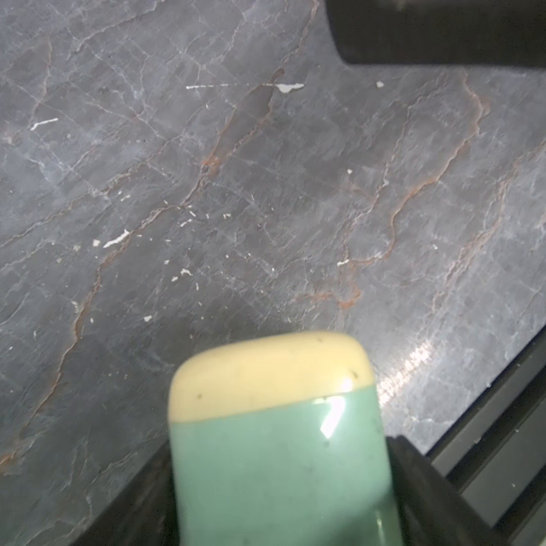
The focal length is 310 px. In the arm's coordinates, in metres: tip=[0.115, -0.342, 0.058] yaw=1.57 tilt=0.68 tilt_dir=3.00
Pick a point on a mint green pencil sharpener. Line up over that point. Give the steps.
Mint green pencil sharpener: pixel (283, 471)
Spot straight below the gripper: (285, 447)
Offset right in the picture: about -0.004 m
Offset up in the picture: about 0.003 m
Picture right, in the arm's axes = (cos(yaw), sin(yaw)) = (cos(1.57), sin(1.57)) = (0.001, 1.000)
Picture up, in the arm's axes = (-sin(yaw), cos(yaw)) = (-1.000, 0.001)
Move = offset right * picture right + offset up * picture up = -0.004 * (0.001, 1.000) + 0.003 * (-1.000, 0.001) = (-0.003, -0.004) m
Goal = tip + move = (0.115, -0.342) + (-0.003, -0.004) = (0.112, -0.346) m
Length of the move = sqrt((-0.003)^2 + (-0.004)^2) = 0.005 m
Lined up already (within 0.02 m)? 0.005 < 0.02, so yes
